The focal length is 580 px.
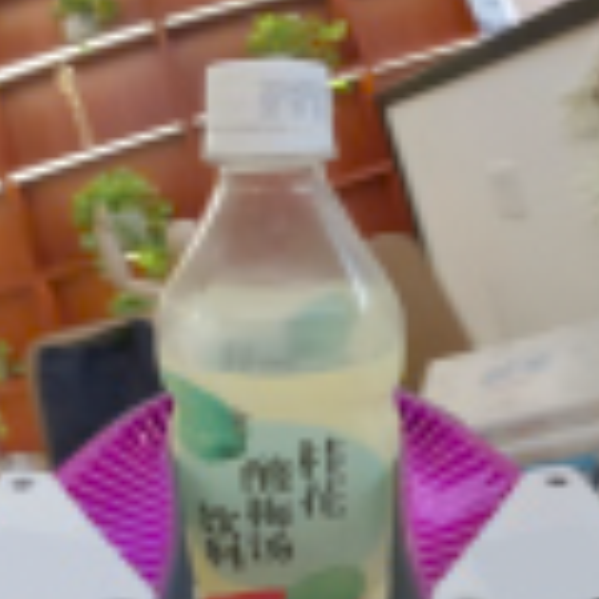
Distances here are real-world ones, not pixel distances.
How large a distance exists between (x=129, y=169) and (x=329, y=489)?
2395 mm

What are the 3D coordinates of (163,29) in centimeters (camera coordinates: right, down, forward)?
(-55.9, -107.3, 212.7)

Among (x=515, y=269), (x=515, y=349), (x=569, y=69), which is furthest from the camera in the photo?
(x=515, y=269)

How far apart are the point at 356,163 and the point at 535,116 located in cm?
171.2

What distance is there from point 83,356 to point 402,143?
85.3 cm

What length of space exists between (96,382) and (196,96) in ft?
5.32

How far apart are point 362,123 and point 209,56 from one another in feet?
2.41

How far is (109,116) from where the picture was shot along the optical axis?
227.3 centimetres

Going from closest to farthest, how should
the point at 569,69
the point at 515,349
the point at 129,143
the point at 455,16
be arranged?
the point at 515,349 → the point at 569,69 → the point at 129,143 → the point at 455,16

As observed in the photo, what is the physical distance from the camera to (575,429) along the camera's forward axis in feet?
1.48

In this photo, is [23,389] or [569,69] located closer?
[569,69]

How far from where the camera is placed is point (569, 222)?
0.82 metres

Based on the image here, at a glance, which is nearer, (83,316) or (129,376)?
(129,376)

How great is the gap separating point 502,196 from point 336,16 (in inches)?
67.36

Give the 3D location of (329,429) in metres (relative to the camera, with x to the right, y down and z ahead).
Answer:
(0.006, 0.025, 0.107)

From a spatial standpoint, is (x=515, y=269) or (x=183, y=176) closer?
(x=515, y=269)

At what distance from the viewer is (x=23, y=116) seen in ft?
7.26

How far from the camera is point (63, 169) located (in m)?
2.26

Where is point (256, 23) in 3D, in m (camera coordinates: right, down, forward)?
(-0.187, -1.192, 2.325)

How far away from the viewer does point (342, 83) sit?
7.572 feet

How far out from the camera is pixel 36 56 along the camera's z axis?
6.781 ft

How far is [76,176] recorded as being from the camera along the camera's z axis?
2.30 m

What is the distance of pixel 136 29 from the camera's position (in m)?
2.12
